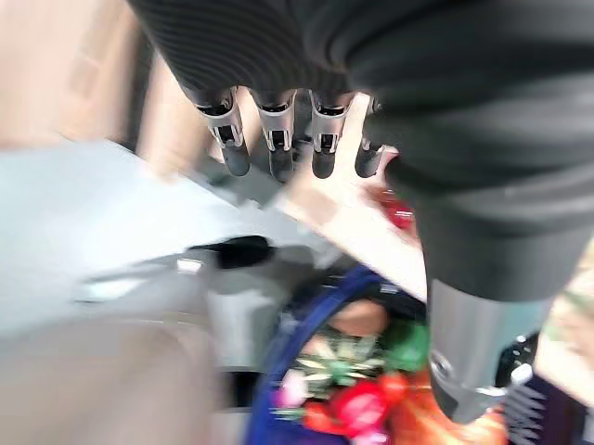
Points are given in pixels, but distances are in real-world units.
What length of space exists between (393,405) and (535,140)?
533mm

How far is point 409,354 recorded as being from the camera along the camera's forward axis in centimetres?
47.3

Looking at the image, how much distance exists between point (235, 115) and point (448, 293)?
0.113m

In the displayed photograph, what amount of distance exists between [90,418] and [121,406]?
13 millimetres

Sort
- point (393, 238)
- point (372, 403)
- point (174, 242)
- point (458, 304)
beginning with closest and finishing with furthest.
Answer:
point (458, 304) < point (393, 238) < point (372, 403) < point (174, 242)

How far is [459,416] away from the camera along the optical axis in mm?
85

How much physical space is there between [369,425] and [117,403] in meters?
0.433

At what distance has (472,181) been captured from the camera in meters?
0.049

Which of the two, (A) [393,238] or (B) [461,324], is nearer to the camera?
(B) [461,324]

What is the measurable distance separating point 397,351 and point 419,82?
50.1 centimetres

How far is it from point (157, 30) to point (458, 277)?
0.275ft

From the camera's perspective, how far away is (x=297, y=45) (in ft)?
0.199

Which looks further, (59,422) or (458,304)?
(59,422)

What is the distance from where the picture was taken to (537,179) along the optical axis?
0.044m

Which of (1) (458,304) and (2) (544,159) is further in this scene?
(1) (458,304)

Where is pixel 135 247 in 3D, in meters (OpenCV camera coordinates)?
(-0.384, 0.016, 0.670)

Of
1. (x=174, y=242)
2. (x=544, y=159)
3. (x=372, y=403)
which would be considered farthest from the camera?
(x=174, y=242)

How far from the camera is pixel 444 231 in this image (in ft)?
0.188

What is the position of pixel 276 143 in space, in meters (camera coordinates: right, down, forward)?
(-0.014, -0.051, 0.153)

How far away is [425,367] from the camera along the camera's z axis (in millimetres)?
468

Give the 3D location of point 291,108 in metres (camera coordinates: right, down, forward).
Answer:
(-0.005, -0.061, 0.136)

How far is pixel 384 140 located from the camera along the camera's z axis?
0.203 feet

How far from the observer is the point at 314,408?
1.586ft
